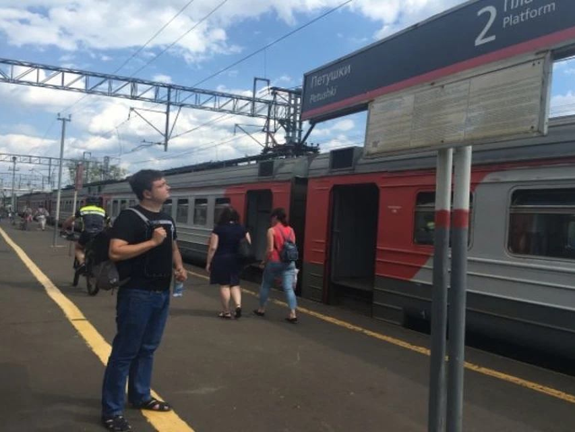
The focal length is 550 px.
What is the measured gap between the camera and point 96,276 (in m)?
4.04

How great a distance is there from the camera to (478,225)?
649 centimetres

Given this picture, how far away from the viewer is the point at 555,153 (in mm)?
5758

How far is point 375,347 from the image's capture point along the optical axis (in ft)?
21.4

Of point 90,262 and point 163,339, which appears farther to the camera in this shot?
point 90,262

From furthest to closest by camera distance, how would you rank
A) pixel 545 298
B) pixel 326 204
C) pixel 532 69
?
pixel 326 204 > pixel 545 298 > pixel 532 69

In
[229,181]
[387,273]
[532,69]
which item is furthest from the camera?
[229,181]

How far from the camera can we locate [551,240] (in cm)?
577

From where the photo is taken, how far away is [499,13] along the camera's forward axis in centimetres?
377

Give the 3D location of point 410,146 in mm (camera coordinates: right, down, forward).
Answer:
(630, -357, 2841)

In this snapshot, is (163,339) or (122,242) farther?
(163,339)

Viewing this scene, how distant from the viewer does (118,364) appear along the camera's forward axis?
12.7 feet

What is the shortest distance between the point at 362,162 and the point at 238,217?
6.96 feet

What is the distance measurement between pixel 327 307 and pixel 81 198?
2518 cm

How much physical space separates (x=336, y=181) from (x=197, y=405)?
5302mm

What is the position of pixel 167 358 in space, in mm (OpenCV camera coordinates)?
(-1234, 1458, 5675)

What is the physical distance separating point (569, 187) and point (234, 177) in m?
8.26

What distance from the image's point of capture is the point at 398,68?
140 inches

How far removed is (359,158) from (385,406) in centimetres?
465

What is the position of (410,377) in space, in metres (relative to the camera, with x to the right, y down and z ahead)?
(1.20, 1.57, 5.42)

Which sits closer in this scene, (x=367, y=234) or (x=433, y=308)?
(x=433, y=308)

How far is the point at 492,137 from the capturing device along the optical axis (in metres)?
2.46

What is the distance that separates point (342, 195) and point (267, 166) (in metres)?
2.39
